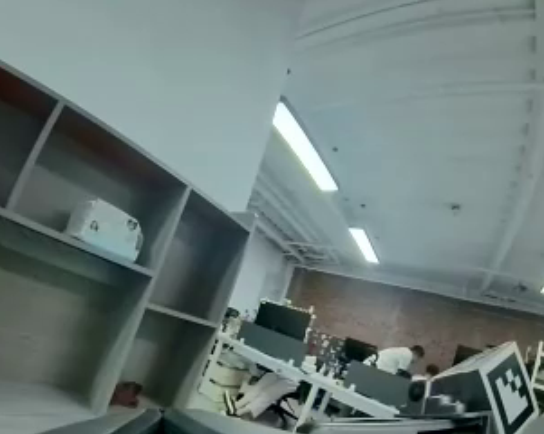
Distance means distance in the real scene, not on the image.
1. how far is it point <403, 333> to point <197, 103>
about 5907 mm
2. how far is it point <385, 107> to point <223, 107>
about 1858 mm
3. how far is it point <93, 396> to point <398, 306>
about 6016 mm
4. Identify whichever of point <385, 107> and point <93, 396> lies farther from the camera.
point <385, 107>
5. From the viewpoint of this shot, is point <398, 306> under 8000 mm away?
yep
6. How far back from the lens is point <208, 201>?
about 646 mm
